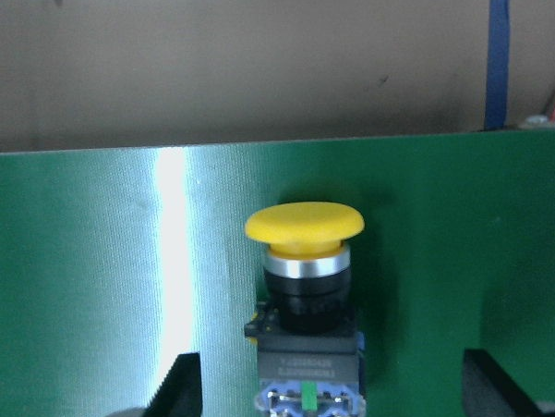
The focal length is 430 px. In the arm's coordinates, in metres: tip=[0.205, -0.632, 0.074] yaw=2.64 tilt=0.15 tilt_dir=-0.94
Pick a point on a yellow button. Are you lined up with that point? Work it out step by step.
Yellow button: pixel (305, 229)
Going straight down, the gripper lands at: (328, 361)
Gap right in the image ≈ -0.005 m
Gap up in the image ≈ 0.051 m
Image right, in the arm's axes = (cos(yaw), sin(yaw)) = (cos(2.64), sin(2.64)) = (-0.877, 0.481)
Image up, in the arm's axes = (-sin(yaw), cos(yaw)) = (-0.481, -0.877)
Move = gap right * image right + gap up * image up = -0.005 * (-0.877, 0.481) + 0.051 * (-0.481, -0.877) = (-0.020, -0.047) m
New position = tip + move = (0.205, -0.632) + (-0.020, -0.047) = (0.185, -0.679) m
Distance to move = sqrt((-0.020)^2 + (-0.047)^2) = 0.051 m
Lined up (within 0.02 m)? 0.051 >= 0.02, so no
